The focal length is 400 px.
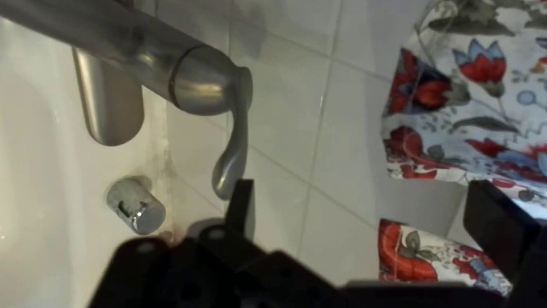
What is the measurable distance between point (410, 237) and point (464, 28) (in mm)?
94

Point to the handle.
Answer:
[236, 140]

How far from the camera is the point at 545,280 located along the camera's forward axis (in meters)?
0.087

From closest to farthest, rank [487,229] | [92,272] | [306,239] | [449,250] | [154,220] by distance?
[487,229]
[449,250]
[306,239]
[154,220]
[92,272]

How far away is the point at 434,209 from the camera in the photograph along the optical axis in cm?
25.7

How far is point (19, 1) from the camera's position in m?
0.166

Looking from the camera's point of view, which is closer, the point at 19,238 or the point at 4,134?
the point at 4,134

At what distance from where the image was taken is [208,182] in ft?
1.515

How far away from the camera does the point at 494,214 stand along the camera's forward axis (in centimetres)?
13.7

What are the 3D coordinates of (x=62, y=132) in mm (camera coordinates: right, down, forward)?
(-216, -22, 416)

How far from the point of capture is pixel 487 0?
0.125 meters

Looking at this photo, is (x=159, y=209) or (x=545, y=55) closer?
(x=545, y=55)

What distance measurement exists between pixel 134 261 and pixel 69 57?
34.0cm

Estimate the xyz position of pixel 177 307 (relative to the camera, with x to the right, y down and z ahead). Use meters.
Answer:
(-0.027, 0.044, 0.115)

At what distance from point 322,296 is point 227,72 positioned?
209mm

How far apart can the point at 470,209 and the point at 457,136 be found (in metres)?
0.039

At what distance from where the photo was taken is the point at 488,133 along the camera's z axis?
125 mm

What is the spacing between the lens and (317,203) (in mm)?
336
